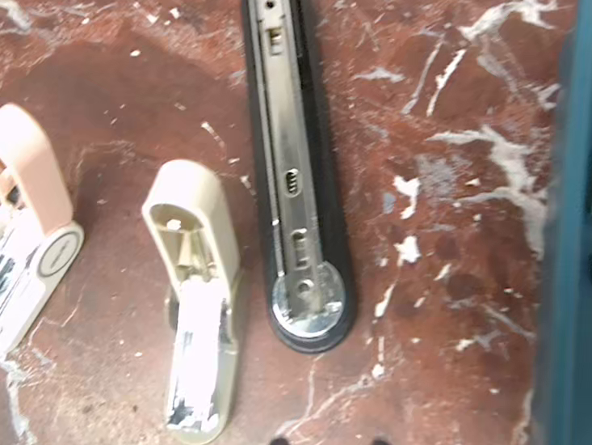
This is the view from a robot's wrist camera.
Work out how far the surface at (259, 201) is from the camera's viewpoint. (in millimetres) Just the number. 231
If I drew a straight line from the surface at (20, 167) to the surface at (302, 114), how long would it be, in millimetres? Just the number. 102
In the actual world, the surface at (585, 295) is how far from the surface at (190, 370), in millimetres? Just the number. 157
